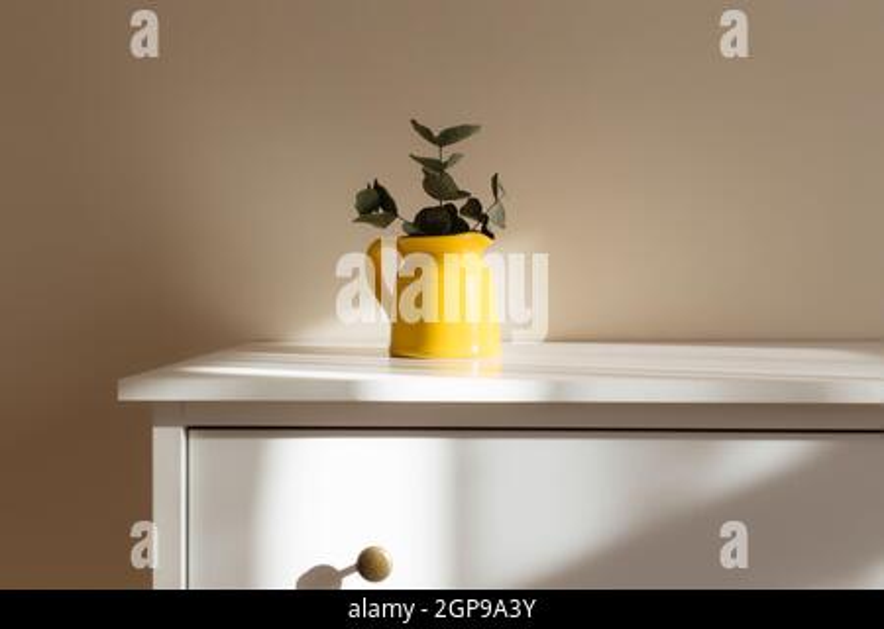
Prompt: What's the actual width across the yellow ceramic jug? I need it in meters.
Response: 0.13

